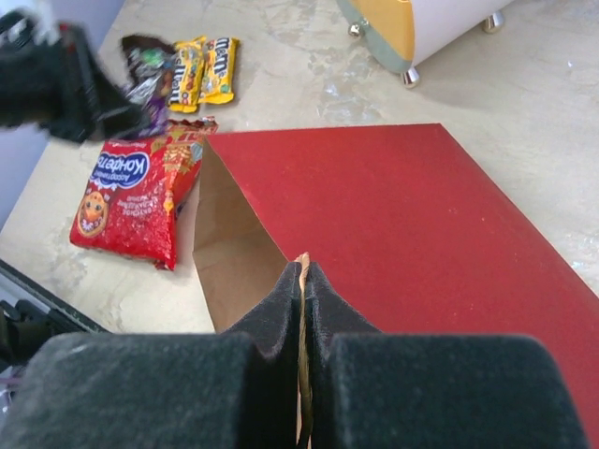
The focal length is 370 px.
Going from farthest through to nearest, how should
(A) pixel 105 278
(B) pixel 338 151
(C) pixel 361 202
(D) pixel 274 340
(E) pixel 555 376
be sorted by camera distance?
(A) pixel 105 278
(B) pixel 338 151
(C) pixel 361 202
(D) pixel 274 340
(E) pixel 555 376

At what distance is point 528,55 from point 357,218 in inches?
15.46

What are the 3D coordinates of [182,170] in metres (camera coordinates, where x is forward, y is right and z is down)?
(0.521, -0.176, -0.084)

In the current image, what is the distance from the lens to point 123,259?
58.4 centimetres

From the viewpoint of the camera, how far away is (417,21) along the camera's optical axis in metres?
0.35

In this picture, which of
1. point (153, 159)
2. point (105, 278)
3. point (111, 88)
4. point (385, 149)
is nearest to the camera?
point (385, 149)

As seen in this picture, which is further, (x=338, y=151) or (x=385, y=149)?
(x=385, y=149)

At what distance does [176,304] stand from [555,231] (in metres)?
0.49

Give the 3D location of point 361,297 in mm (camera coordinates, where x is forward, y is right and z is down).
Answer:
(193, 29, 36)

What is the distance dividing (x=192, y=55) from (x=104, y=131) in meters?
0.33

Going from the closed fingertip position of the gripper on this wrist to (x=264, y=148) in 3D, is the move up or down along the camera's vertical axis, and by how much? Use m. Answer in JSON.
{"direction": "up", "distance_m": 0.073}

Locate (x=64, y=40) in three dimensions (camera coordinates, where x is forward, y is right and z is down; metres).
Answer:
(0.291, -0.194, -0.151)

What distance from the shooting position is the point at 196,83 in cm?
60.2

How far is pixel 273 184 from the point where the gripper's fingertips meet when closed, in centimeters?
9.8

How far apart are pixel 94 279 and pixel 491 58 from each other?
66.9 cm

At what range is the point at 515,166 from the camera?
43.0 cm

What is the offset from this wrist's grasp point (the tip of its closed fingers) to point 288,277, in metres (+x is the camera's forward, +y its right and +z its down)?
(-0.027, -0.005, 0.000)

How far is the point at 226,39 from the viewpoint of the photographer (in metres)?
0.60

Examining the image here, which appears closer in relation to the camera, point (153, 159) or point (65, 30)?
point (65, 30)

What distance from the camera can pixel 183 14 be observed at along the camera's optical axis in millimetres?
686

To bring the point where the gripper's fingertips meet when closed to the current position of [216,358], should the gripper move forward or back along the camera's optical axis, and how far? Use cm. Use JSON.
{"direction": "back", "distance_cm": 11.6}

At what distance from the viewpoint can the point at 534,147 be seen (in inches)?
16.86

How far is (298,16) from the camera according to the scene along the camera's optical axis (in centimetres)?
59.5

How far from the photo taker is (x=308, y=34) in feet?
1.90

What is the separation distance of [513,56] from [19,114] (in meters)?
0.54

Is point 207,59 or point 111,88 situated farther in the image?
point 207,59

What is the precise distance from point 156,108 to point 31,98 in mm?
132
